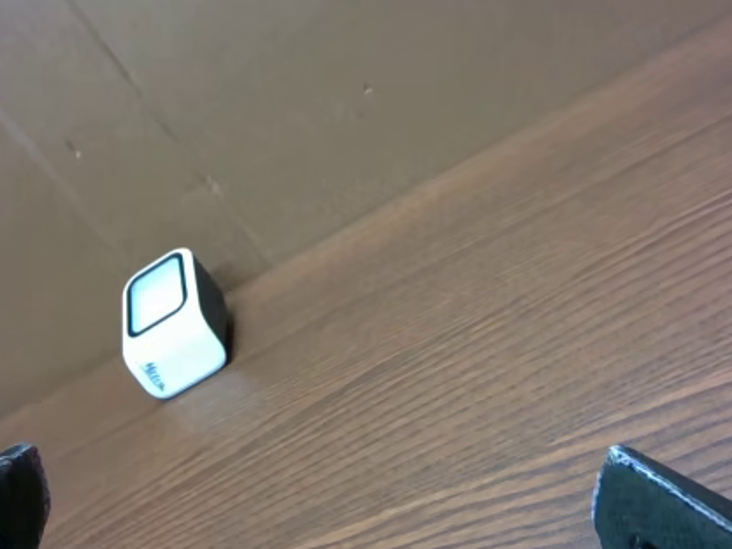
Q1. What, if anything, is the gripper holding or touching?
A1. The gripper isn't holding anything.

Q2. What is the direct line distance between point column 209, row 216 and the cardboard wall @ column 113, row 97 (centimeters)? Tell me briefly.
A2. Just about 15.7 cm.

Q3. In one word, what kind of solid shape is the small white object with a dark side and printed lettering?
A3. Cube

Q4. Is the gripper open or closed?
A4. Wide open

